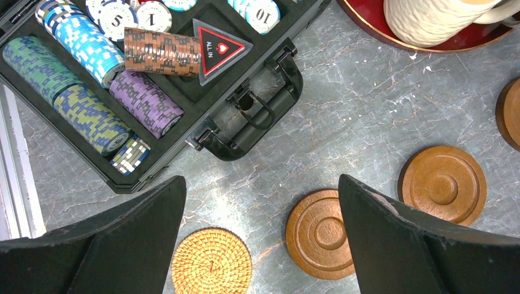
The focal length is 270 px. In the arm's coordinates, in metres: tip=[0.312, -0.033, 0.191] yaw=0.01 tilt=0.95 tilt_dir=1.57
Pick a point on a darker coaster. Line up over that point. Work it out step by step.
Darker coaster: pixel (506, 117)
Spot straight below the gripper: (259, 172)
Gap right in the picture ~ 0.315 m
Gap up in the picture ~ 0.067 m
Picture right, in the arm's axes = (cos(yaw), sin(yaw)) = (cos(0.01), sin(0.01)) = (1.000, 0.010)
Picture up, in the arm's axes = (-sin(yaw), cos(yaw)) = (-0.010, 1.000)
Move = gap right * picture right + gap up * picture up = 0.315 * (1.000, 0.010) + 0.067 * (-0.010, 1.000) = (0.314, 0.070) m
Goal = tip + move = (0.312, -0.033) + (0.314, 0.070) = (0.626, 0.037) m
Distance to move = sqrt(0.314**2 + 0.070**2) = 0.322 m
Lined up to begin with (within 0.02 m)? 0.322 >= 0.02, so no
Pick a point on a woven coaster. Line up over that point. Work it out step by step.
Woven coaster: pixel (211, 266)
Spot straight below the gripper: (259, 172)
Gap right in the picture ~ -0.058 m
Gap up in the picture ~ -0.111 m
Picture right, in the arm's axes = (cos(yaw), sin(yaw)) = (cos(0.01), sin(0.01)) = (1.000, 0.010)
Picture up, in the arm's axes = (-sin(yaw), cos(yaw)) = (-0.010, 1.000)
Move = gap right * picture right + gap up * picture up = -0.058 * (1.000, 0.010) + (-0.111) * (-0.010, 1.000) = (-0.057, -0.112) m
Goal = tip + move = (0.312, -0.033) + (-0.057, -0.112) = (0.255, -0.145) m
Distance to move = sqrt((-0.057)**2 + (-0.112)**2) = 0.126 m
Lined up to begin with (within 0.02 m)? 0.126 >= 0.02, so no
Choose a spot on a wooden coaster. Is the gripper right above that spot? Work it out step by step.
Wooden coaster: pixel (443, 188)
Spot straight below the gripper: (259, 172)
Gap right in the picture ~ 0.233 m
Gap up in the picture ~ -0.021 m
Picture right, in the arm's axes = (cos(yaw), sin(yaw)) = (cos(0.01), sin(0.01)) = (1.000, 0.010)
Picture up, in the arm's axes = (-sin(yaw), cos(yaw)) = (-0.010, 1.000)
Move = gap right * picture right + gap up * picture up = 0.233 * (1.000, 0.010) + (-0.021) * (-0.010, 1.000) = (0.233, -0.019) m
Goal = tip + move = (0.312, -0.033) + (0.233, -0.019) = (0.545, -0.052) m
Distance to move = sqrt(0.233**2 + (-0.019)**2) = 0.234 m
Lined up (within 0.02 m)? 0.234 >= 0.02, so no
